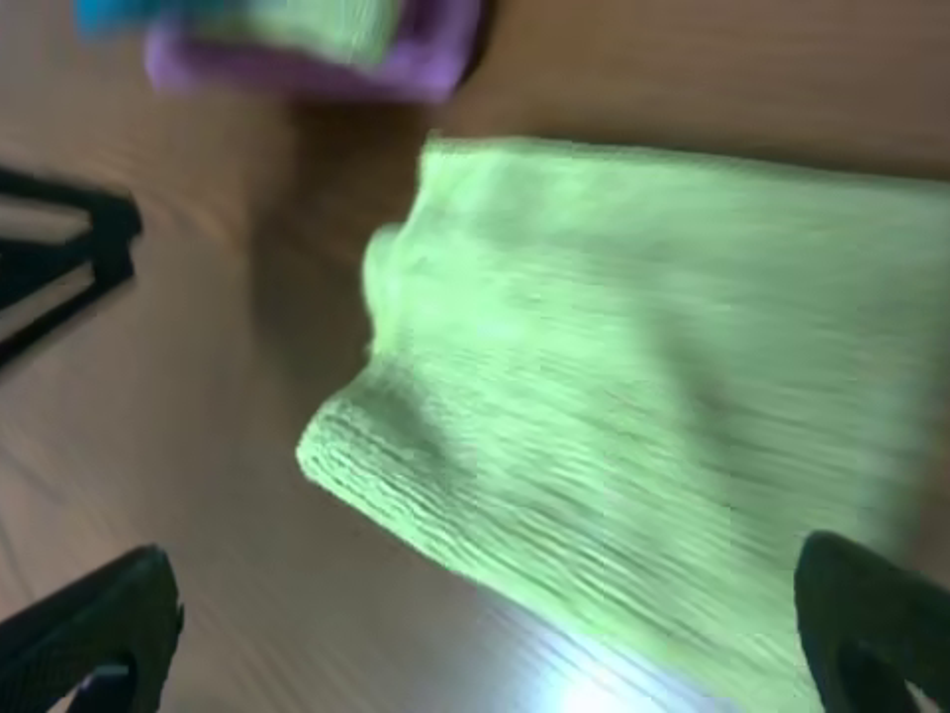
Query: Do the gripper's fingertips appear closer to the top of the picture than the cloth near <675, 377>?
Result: no
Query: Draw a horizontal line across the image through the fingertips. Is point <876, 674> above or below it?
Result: below
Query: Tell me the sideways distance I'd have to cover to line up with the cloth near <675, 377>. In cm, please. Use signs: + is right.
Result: +5.4
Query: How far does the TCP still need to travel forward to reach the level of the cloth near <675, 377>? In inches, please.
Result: 3.2
